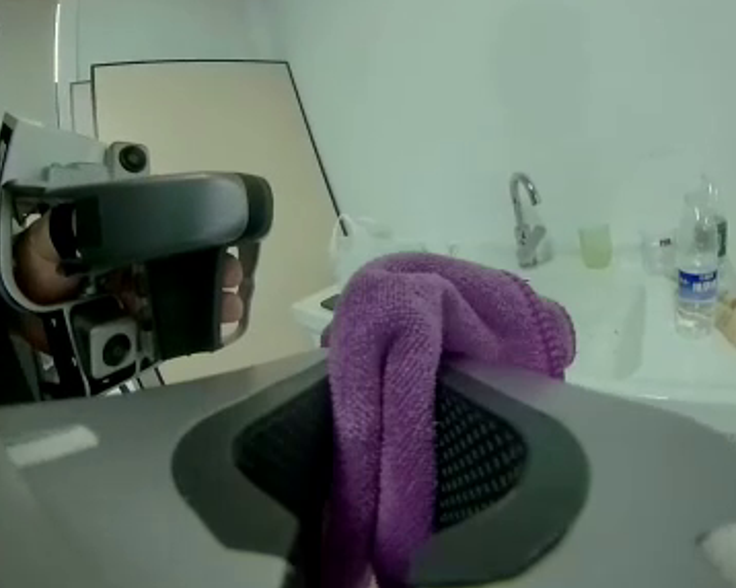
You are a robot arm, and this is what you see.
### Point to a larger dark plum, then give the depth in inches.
I don't see any larger dark plum in this image.

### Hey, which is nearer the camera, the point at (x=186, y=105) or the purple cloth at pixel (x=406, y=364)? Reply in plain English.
Of the purple cloth at pixel (x=406, y=364) and the point at (x=186, y=105), the one nearer the lens is the purple cloth at pixel (x=406, y=364).

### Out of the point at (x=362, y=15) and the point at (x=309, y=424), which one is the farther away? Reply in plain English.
Between the point at (x=362, y=15) and the point at (x=309, y=424), the greater distance from the camera belongs to the point at (x=362, y=15).

